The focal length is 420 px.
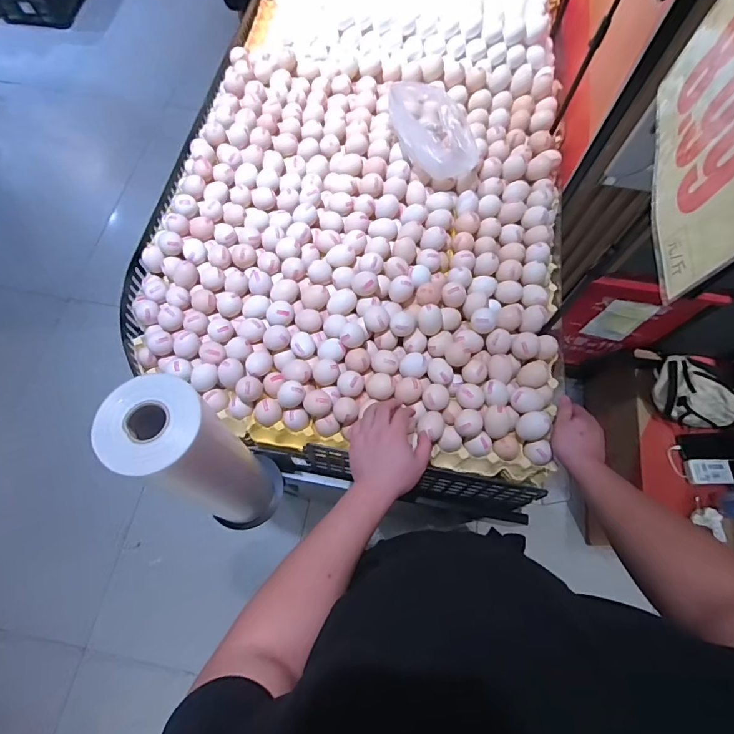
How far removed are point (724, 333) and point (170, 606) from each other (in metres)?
2.185

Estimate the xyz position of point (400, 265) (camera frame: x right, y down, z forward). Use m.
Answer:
(0.058, -0.178, 0.743)

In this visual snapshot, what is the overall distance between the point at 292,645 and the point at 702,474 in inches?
54.22

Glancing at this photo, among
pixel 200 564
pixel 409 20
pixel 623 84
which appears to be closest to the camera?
pixel 623 84

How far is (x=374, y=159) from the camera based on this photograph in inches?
33.89

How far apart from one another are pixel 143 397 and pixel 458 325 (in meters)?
0.530

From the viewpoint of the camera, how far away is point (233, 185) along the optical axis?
86.0 cm

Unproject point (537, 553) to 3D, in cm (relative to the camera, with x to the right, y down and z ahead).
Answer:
(63.7, 70.4, 157.2)

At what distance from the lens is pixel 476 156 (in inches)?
32.41

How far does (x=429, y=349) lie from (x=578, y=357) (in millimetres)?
1074

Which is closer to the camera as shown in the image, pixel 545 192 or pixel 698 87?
pixel 698 87

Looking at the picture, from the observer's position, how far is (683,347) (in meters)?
1.349

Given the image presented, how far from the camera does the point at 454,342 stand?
71.9 cm

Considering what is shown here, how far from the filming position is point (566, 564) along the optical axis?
1536 mm

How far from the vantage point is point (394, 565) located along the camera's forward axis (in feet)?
1.545

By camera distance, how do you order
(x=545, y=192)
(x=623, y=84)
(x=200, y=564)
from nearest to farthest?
(x=623, y=84), (x=545, y=192), (x=200, y=564)

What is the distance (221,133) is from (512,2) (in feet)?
2.411

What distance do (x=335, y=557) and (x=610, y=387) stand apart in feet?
4.369

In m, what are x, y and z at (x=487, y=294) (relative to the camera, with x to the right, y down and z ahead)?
(0.214, -0.128, 0.753)

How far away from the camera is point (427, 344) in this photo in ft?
2.387

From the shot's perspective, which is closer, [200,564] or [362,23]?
[362,23]

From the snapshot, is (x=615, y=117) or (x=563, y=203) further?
(x=563, y=203)

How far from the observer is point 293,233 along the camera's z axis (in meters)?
0.797
